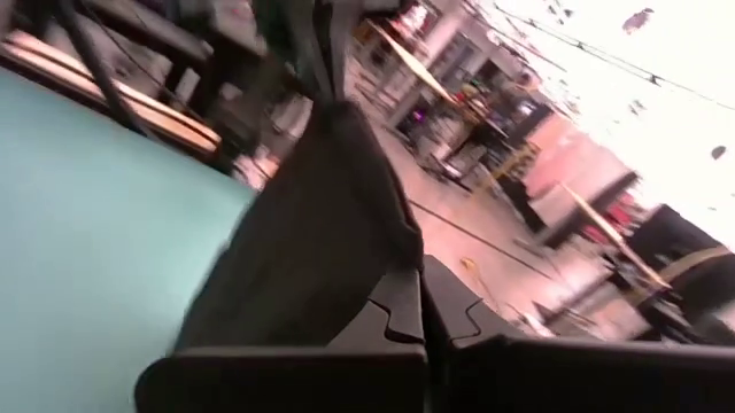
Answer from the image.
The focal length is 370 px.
Estimate the camera's range to point 202,258.
=> 563 millimetres
distance camera point 15,34
=> 585 millimetres
For point 479,339 and point 550,221, which is farther from the camera?
=> point 550,221
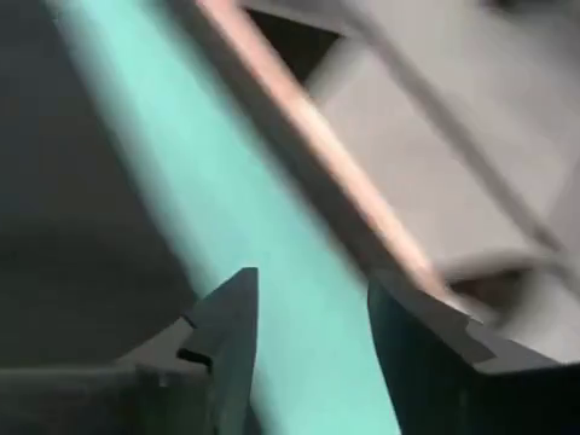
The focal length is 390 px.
Estimate the camera's range to point 355,381.
=> 208 millimetres
distance camera point 135,311
=> 177 millimetres
For point 191,278 and point 215,54, which is farther from the camera?
=> point 215,54
